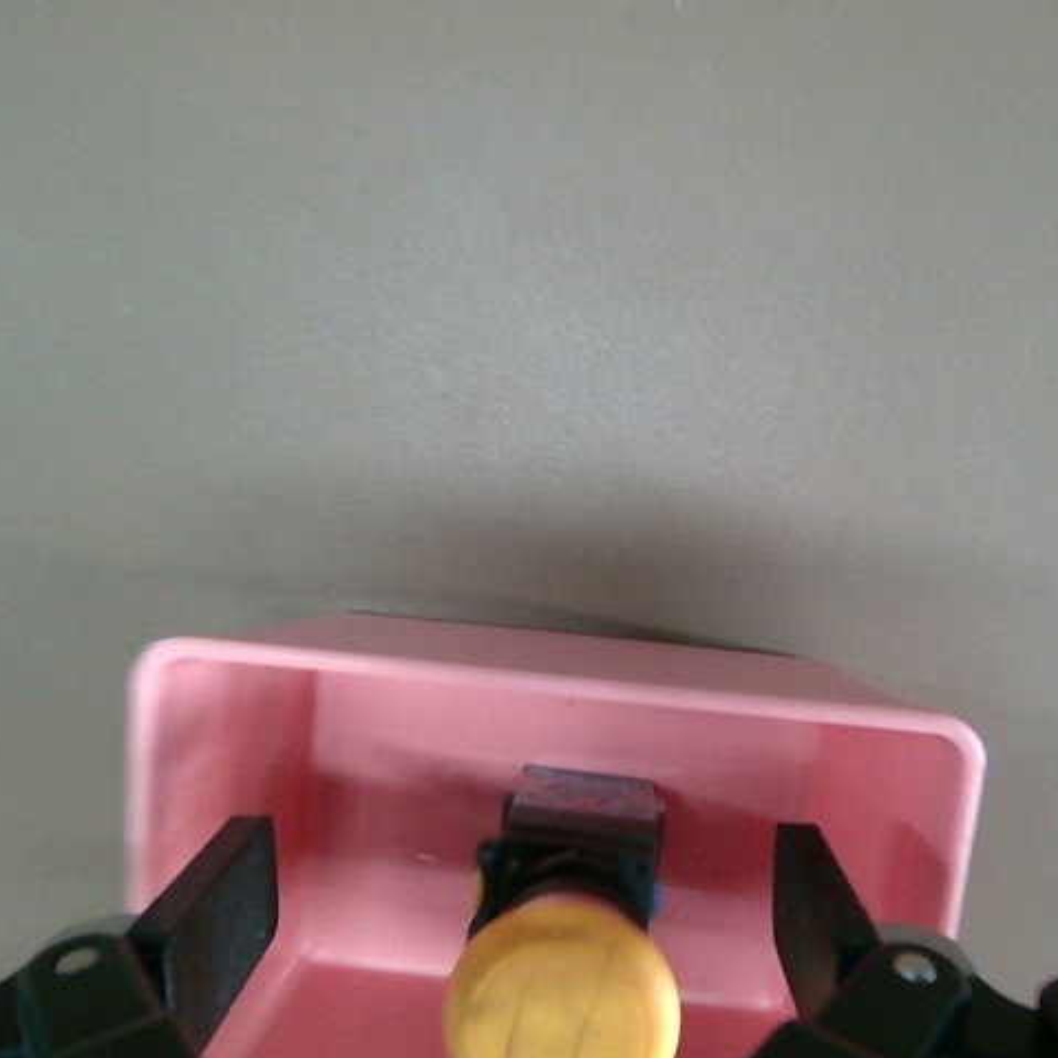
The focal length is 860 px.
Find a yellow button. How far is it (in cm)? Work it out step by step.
Pixel: (562, 977)
Edges: (451, 978), (672, 978)
Apparent size = 672 − 451 = 221 px
True size ≈ 3.5 cm
Depth = focal length × true size ÷ apparent size = 860 × 3.5 ÷ 221 = 13.6 cm
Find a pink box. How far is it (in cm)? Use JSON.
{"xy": [374, 729], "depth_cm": 21.5}
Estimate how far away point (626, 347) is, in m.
0.208
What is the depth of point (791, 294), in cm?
20.7
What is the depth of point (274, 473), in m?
0.212
